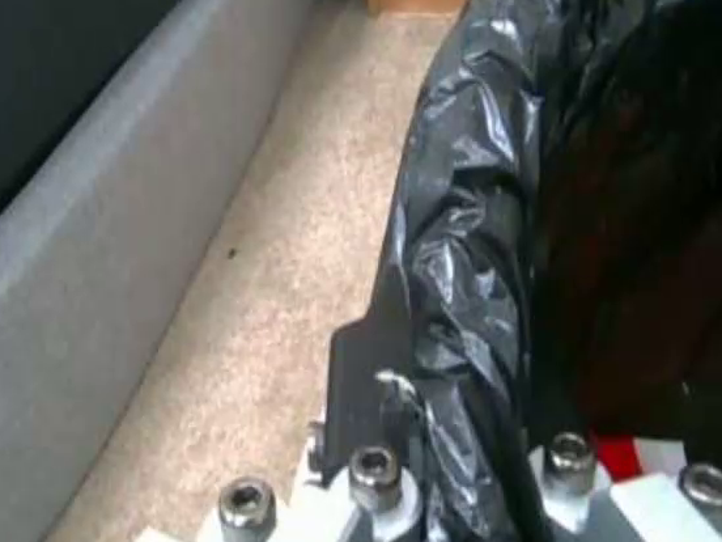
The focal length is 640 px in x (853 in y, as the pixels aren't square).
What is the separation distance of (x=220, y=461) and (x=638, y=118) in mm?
378

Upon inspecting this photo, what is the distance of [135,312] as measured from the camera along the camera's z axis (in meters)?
0.533

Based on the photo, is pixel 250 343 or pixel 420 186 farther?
pixel 250 343

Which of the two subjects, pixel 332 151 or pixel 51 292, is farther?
pixel 332 151

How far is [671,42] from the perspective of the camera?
0.160 m

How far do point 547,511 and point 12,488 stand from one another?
0.437 meters

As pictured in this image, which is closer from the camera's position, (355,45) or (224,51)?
(224,51)

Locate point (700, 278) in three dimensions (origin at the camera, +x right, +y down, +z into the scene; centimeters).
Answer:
(11.3, 0.2, 21.2)

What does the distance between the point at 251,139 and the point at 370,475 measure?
0.651 metres

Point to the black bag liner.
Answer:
(476, 342)

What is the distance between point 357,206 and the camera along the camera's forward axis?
63.5cm

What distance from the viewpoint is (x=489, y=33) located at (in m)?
0.129

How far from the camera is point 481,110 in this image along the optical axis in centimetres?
12.3

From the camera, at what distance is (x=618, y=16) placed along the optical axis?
0.492 ft

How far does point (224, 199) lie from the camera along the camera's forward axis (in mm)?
668

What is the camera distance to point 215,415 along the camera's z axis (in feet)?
1.645

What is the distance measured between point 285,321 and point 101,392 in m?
0.156

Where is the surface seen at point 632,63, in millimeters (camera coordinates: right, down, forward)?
(67, -39, 160)
